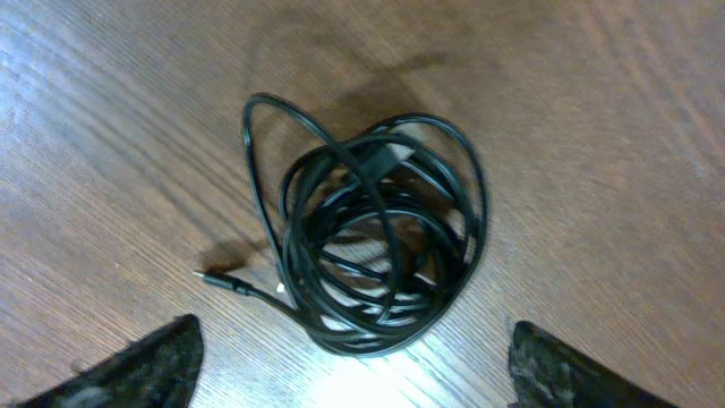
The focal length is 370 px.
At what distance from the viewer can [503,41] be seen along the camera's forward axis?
13.9 centimetres

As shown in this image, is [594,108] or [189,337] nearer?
[189,337]

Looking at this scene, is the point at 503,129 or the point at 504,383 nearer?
the point at 503,129

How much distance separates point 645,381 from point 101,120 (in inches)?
11.27

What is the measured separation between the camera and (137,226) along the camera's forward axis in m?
0.159

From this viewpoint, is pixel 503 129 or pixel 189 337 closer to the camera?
pixel 189 337

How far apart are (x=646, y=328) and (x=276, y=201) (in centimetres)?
19.0

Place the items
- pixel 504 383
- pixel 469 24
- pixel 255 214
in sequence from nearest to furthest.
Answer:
pixel 469 24
pixel 255 214
pixel 504 383

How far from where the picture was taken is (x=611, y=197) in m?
0.159

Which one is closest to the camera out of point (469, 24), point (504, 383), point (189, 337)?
point (189, 337)

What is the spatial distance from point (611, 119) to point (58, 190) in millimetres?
231

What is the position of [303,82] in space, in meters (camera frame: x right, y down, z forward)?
(-0.022, -0.047, 0.142)

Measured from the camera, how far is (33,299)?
0.169m

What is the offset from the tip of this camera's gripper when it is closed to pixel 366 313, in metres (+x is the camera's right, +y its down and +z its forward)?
(0.003, 0.011, 0.058)

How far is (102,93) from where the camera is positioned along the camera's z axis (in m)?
0.141

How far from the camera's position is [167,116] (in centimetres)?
14.5

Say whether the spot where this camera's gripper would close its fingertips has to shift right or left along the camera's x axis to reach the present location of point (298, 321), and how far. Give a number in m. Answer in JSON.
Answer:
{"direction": "left", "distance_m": 0.025}

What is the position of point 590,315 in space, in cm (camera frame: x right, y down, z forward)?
(11.3, 5.5, 17.8)

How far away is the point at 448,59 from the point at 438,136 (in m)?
0.029

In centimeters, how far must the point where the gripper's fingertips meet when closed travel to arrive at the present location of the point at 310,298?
5.7

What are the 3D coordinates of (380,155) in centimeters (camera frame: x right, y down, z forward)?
(0.8, -1.7, 13.5)

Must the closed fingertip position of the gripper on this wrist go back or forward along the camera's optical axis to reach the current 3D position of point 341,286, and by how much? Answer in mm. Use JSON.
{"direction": "forward", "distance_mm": 58}

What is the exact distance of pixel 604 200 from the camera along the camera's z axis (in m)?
0.160

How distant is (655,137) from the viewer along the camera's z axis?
0.498 ft

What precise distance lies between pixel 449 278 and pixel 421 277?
1.7 cm

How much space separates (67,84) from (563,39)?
0.191m

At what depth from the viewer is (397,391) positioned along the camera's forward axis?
0.190m
